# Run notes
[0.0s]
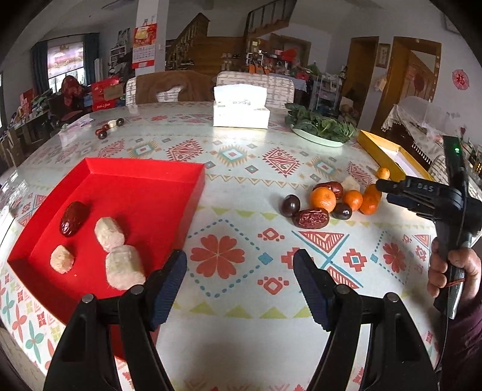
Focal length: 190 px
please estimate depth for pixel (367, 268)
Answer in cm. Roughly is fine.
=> 18
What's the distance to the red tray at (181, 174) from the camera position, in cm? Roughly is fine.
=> 25
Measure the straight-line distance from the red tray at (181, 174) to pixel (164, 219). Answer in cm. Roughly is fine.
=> 7
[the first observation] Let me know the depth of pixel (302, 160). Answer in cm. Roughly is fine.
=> 35
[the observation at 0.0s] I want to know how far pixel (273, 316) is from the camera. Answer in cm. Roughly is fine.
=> 14
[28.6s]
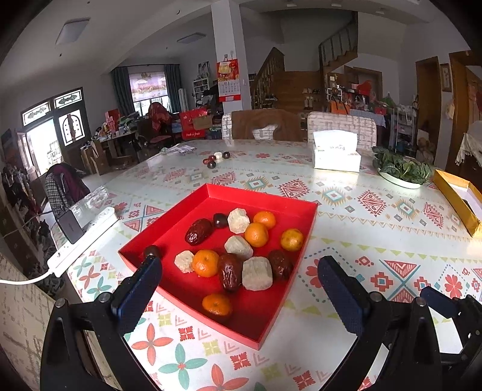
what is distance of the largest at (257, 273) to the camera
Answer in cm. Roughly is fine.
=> 19
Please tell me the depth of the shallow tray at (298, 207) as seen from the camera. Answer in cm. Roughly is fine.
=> 31
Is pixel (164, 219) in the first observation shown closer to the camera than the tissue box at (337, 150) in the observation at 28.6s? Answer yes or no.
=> yes
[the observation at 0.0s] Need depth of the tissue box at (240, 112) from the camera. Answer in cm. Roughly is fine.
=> 41
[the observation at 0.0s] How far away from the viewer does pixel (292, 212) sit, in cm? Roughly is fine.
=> 22
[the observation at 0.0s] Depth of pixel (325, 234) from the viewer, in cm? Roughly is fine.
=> 21
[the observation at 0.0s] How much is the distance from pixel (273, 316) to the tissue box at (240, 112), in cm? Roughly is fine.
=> 42
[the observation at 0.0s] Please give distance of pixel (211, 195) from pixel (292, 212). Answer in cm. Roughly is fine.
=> 11
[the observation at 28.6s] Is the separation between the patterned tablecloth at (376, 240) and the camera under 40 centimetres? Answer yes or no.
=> yes
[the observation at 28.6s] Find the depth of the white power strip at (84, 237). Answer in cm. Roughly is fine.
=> 28
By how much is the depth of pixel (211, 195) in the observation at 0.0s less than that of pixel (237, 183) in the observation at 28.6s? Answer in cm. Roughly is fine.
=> 21
